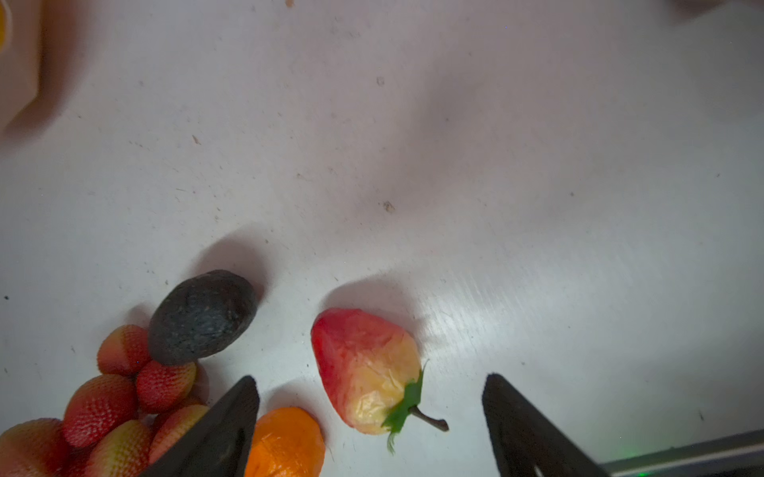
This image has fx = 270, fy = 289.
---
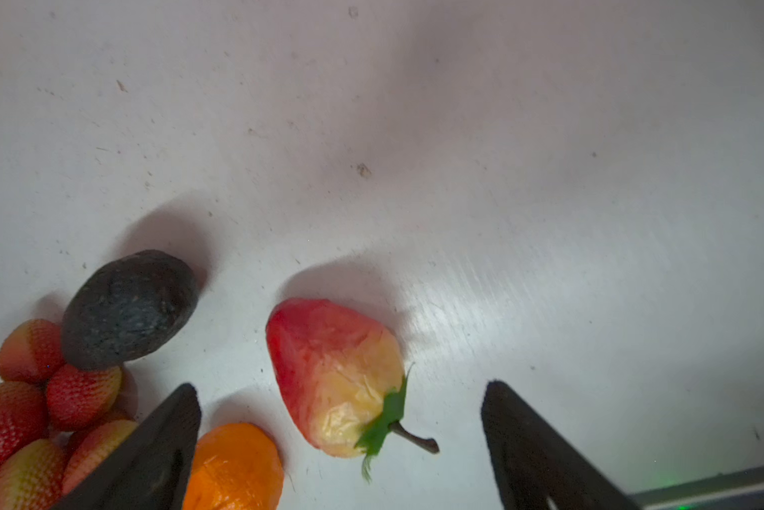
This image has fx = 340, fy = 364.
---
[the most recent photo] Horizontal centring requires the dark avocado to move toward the right.
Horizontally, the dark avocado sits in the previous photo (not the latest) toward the left.
